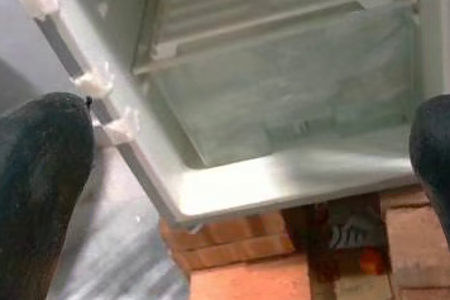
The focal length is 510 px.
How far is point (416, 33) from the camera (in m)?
0.657
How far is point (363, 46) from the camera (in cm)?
67.5
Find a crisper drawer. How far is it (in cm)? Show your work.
Pixel: (335, 76)
Endpoints: (177, 116), (413, 57)
Apparent size = sqrt((413 - 177)**2 + (116 - 57)**2) = 243 px
Actual size ~ 34.4 cm
Depth = focal length * actual size / apparent size = 510 * 34.4 / 243 = 72.2 cm
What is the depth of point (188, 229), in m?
0.814
